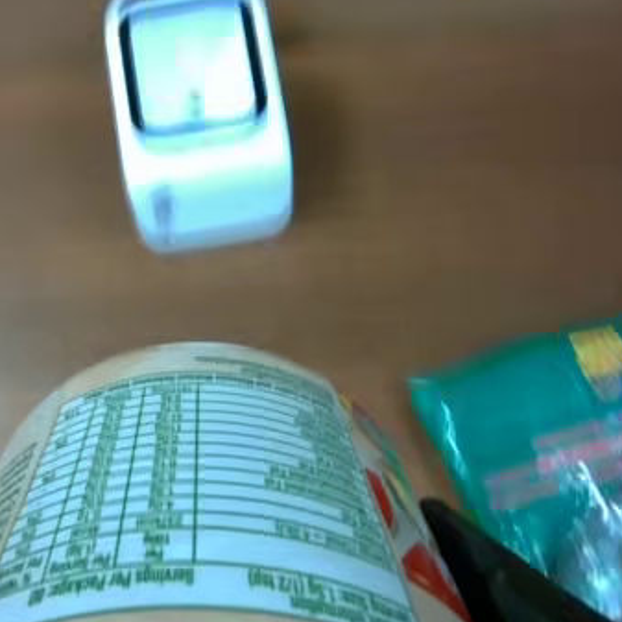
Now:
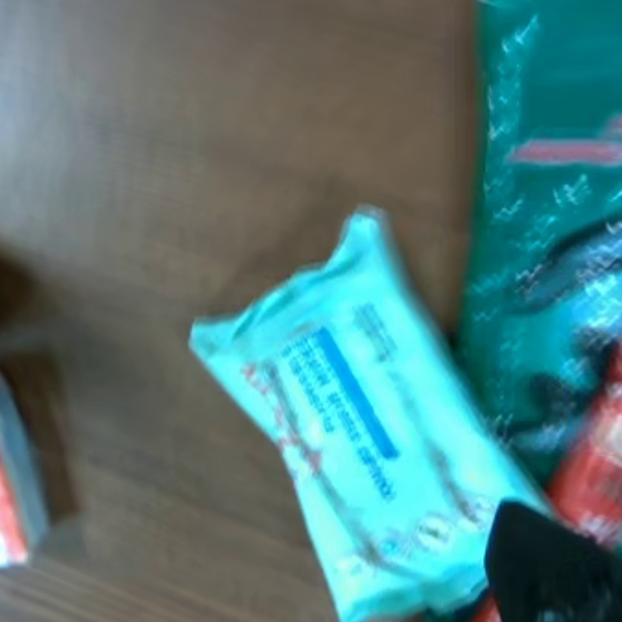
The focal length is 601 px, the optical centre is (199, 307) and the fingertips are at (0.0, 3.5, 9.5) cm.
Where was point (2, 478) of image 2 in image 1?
out of view
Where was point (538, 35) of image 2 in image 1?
[452, 404]
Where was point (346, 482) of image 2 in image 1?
out of view
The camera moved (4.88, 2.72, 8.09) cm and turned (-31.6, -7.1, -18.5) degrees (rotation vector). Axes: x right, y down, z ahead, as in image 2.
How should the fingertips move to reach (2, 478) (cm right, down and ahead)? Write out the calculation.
Match in image 1: out of view, so can't triangulate
Depth by eye: about 22.8 cm
Right of the camera = (x - centre x) * depth / focal length = (2 - 199) * 22.8 / 601 = -7.5 cm
Down from the camera = (y - centre y) * depth / focal length = (478 - 307) * 22.8 / 601 = 6.5 cm
From the fingertips = (right, down, depth) - fingertips = (-7.5, 6.5, 22.8) - (0.0, 3.5, 9.5) = (-7.5, 3.0, 13.3) cm
Is that point where the fingertips would close? no
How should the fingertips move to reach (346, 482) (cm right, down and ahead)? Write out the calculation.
Match in image 1: out of view, so can't triangulate
Depth by eye: about 20.0 cm
Right of the camera = (x - centre x) * depth / focal length = (346 - 199) * 20.0 / 601 = 4.9 cm
Down from the camera = (y - centre y) * depth / focal length = (482 - 307) * 20.0 / 601 = 5.8 cm
From the fingertips = (right, down, depth) - fingertips = (4.9, 5.8, 20.0) - (0.0, 3.5, 9.5) = (4.9, 2.3, 10.5) cm
Is that point where the fingertips would close? no
